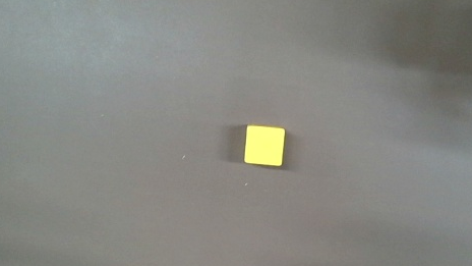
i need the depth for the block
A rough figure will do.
52 cm
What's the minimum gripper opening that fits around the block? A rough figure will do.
5 cm
